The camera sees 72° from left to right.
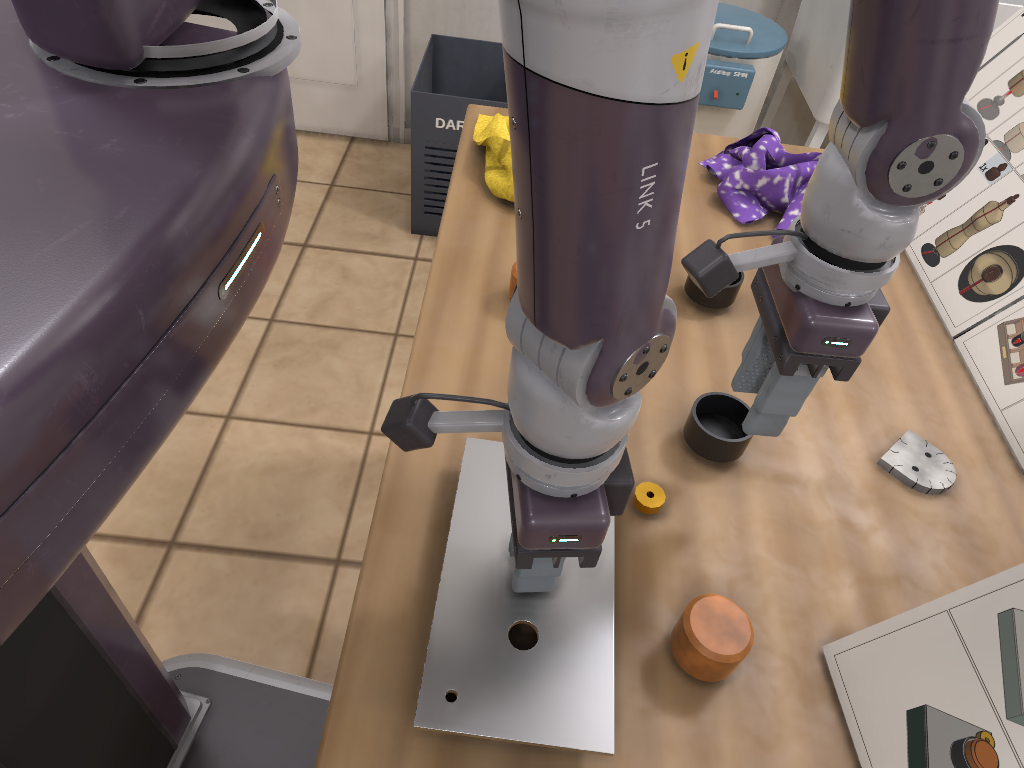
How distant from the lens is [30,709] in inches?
24.77

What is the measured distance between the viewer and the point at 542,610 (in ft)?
1.62

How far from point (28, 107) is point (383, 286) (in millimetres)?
1758

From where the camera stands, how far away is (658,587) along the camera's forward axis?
1.800 feet

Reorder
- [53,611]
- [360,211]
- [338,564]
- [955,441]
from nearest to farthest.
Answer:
1. [53,611]
2. [955,441]
3. [338,564]
4. [360,211]

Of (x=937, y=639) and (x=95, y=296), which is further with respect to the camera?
(x=937, y=639)

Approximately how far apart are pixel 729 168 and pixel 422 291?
121.9cm

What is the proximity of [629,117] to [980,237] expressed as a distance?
792mm

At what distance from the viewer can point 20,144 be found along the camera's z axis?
28.5 centimetres

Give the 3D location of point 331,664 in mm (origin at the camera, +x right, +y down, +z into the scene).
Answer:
(-333, 517, 1306)

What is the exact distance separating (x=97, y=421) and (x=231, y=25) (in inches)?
99.52

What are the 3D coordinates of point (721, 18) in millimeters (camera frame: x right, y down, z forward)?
(592, -1033, 2004)

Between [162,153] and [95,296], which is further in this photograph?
[162,153]

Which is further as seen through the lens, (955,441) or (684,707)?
(955,441)

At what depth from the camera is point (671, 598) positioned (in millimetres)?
543

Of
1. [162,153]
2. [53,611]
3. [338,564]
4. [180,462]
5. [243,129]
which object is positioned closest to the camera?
[162,153]

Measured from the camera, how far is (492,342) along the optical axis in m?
0.72

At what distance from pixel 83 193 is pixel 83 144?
0.04 metres

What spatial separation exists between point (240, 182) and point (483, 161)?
69.2 cm

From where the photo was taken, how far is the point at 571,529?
0.39 metres

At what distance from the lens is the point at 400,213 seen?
2304 mm

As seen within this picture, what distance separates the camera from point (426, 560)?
0.54 meters

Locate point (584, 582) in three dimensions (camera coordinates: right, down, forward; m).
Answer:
(0.052, 0.143, 0.512)
